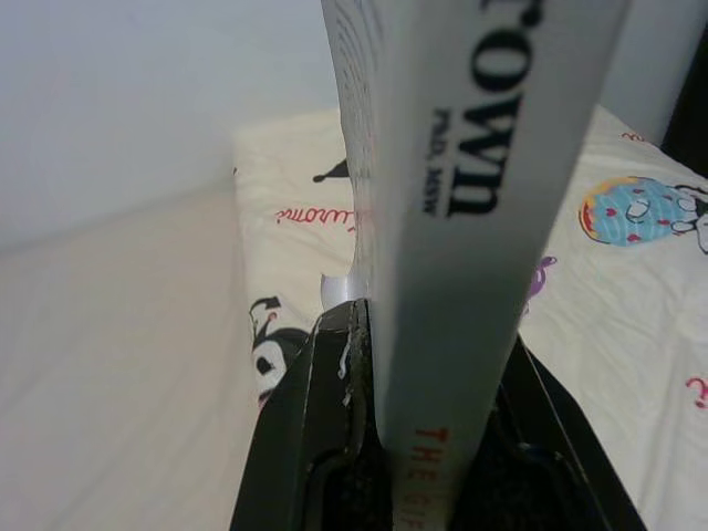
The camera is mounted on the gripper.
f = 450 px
[request] At what distance from the camera does the spot at pixel x=643, y=464 appear? Round it. Don't use digits.
[reply] thirty-five centimetres
[request] At what distance from the camera does the spot at pixel x=606, y=254 appear? Round it. Don't use digits.
[reply] fifty-one centimetres
[request] At what distance from the camera does the spot at pixel x=531, y=96 appear? Round it. Don't use digits.
[reply] four centimetres
[request] At what distance from the camera does the spot at pixel x=683, y=461 appear? Round it. Don't use digits.
[reply] thirty-four centimetres
[request] At what distance from the camera does the spot at pixel x=256, y=340 appear? Round it. Don't use digits.
[reply] fifty centimetres
[request] At what distance from the camera does the spot at pixel x=685, y=33 appear? Round it. Don't use digits.
[reply] ninety-three centimetres
[request] Need depth of the spot at pixel x=228, y=142 from the camera. Round it. Don't use digits.
[reply] seventy-nine centimetres
